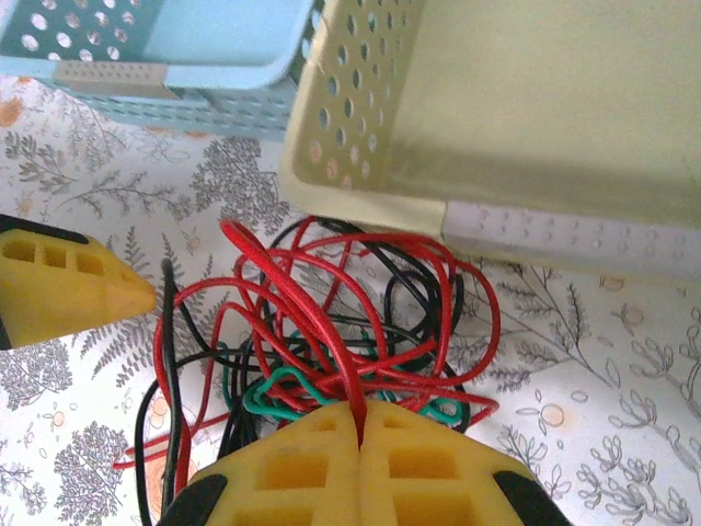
**Question:** distance from camera to the light blue perforated plastic basket near (164, 77)? (Unit: centimeters) Round it.
**Answer:** Close to 19cm.

**Question:** For the log: distance between the pale yellow-green perforated plastic basket near (330, 109) and the spot at (673, 401)? (Unit: centimeters) Round it.
**Answer:** My estimate is 18cm.

**Question:** Verify: the spot at (631, 112) has smaller depth from the camera than the spot at (673, 401).
**Answer:** No

**Question:** Give me the depth of the pale yellow-green perforated plastic basket near (330, 109). (Unit: centimeters) Round it.
**Answer:** 18cm, roughly.

**Question:** How far from the camera would you say the spot at (33, 347) is? (Unit: centimeters) Round it.
**Answer:** 29cm, roughly.

**Question:** distance from the light blue perforated plastic basket near (164, 77) to the spot at (33, 347)? (Unit: centimeters) Round it.
**Answer:** Approximately 22cm.

**Question:** How far does the camera sit from the spot at (600, 56)? (Unit: centimeters) Round it.
**Answer:** Maybe 21cm.

